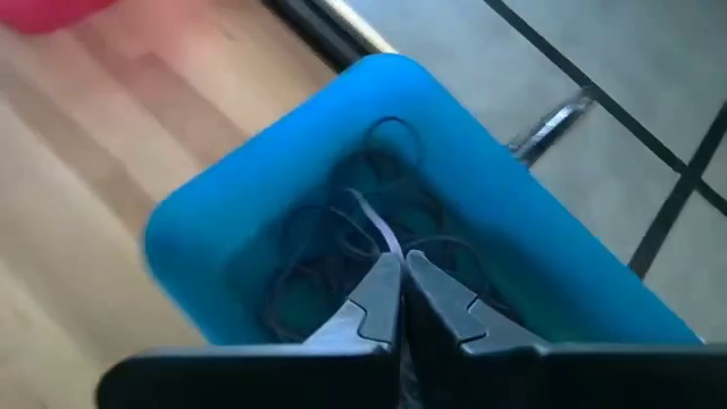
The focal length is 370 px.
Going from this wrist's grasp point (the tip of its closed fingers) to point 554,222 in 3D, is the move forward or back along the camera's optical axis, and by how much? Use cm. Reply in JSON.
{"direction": "forward", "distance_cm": 4.8}

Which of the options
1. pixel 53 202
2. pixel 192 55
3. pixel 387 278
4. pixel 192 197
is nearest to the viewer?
pixel 387 278

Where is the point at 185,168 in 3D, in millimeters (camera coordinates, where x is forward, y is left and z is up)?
(187, 94, 19)

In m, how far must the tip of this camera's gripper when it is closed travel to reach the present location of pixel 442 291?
0.032

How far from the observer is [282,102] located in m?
0.210

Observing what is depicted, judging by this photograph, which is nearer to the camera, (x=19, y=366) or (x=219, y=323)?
(x=219, y=323)

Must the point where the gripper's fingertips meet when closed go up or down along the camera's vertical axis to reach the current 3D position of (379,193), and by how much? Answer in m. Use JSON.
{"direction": "up", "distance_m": 0.025}

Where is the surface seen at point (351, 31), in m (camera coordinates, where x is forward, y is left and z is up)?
(0.215, 0.011, 0.102)

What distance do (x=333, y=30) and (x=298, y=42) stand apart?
0.083 feet

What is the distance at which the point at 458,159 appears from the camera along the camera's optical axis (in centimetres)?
17.3

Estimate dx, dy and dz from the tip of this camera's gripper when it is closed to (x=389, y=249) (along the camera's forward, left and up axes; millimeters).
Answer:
(70, 2, -3)

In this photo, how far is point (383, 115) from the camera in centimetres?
17.8

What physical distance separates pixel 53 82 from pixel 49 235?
0.266 ft

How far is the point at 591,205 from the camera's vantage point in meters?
1.314

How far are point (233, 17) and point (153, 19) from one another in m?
0.044

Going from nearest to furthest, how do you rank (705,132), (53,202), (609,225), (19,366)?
(19,366) → (53,202) → (609,225) → (705,132)

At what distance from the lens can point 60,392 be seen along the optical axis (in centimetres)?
14.8

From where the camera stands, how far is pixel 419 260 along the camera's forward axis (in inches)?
3.80

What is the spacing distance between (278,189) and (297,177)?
11 millimetres

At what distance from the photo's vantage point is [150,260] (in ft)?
0.358

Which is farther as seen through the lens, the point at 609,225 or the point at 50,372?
the point at 609,225

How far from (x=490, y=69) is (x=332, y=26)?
4.453 feet

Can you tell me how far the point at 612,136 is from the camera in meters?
1.438

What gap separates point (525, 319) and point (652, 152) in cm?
166.0

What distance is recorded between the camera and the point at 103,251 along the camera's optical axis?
0.167 meters

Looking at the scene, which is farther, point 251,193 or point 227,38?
point 227,38

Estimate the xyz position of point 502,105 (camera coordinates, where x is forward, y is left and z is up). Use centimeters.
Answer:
(137.0, -49.1, 37.4)
